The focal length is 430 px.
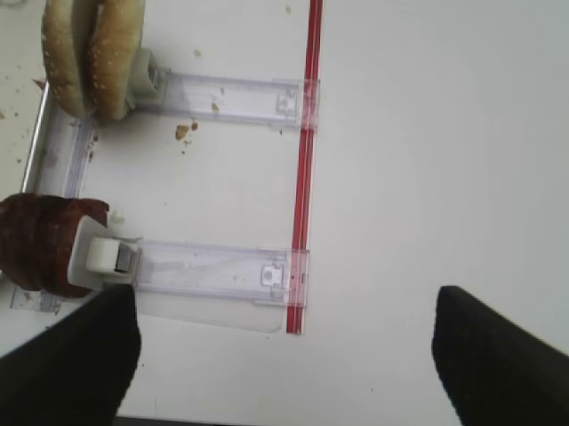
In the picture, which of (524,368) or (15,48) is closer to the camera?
(524,368)

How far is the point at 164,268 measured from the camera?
0.298 metres

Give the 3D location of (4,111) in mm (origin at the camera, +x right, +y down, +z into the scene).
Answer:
(-208, -65, 321)

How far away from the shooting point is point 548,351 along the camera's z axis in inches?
3.32

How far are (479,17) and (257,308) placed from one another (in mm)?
295

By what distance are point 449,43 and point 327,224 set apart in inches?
7.15

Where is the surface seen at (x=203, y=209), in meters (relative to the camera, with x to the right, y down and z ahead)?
(-0.060, 0.007, 0.310)

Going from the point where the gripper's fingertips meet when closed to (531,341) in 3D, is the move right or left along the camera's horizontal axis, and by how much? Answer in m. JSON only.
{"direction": "right", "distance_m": 0.049}

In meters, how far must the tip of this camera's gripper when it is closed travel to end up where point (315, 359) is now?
0.183

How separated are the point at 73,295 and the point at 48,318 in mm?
48

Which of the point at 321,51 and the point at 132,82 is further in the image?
the point at 321,51

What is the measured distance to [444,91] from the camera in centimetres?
34.3

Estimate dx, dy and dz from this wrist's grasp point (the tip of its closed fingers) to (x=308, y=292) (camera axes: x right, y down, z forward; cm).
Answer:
(1.5, 3.1, 17.9)

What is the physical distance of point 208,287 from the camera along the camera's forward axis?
0.968 feet

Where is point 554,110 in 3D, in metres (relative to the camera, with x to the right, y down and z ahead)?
(0.209, -0.070, 0.343)

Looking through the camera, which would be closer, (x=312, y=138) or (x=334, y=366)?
(x=334, y=366)

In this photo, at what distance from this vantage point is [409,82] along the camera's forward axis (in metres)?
0.344

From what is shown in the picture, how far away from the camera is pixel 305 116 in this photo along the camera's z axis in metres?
0.331

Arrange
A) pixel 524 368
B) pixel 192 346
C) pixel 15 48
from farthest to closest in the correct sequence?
pixel 15 48 → pixel 192 346 → pixel 524 368

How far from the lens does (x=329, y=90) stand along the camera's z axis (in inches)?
13.35

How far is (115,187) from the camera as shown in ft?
1.021

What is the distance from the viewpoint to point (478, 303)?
10.5cm

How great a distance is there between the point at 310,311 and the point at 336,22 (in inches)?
9.04

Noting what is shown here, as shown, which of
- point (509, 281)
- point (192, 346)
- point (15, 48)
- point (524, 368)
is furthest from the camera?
point (15, 48)

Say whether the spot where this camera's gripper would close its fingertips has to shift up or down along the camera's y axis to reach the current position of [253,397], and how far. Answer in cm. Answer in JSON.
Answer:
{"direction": "down", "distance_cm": 9.3}

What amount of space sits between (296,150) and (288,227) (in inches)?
2.34

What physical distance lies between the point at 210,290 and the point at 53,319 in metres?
0.102
